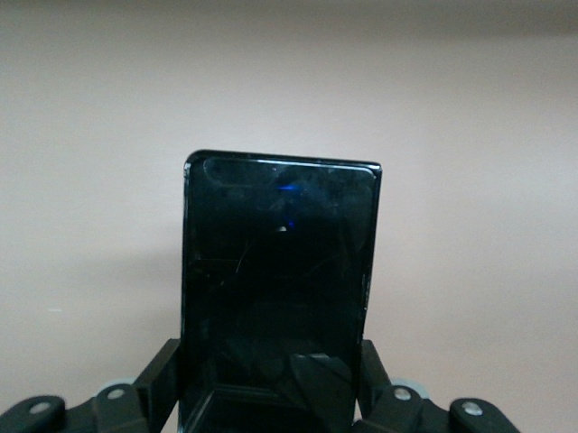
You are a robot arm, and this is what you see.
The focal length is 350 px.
Q: Please determine how far apart the point at 524,320 and the point at 66,166 are. [mm]
A: 522
Q: What distance separates the point at 91,170 from the camera in mm?
A: 337
Q: please estimate depth for the point at 350,118
[mm]
A: 372
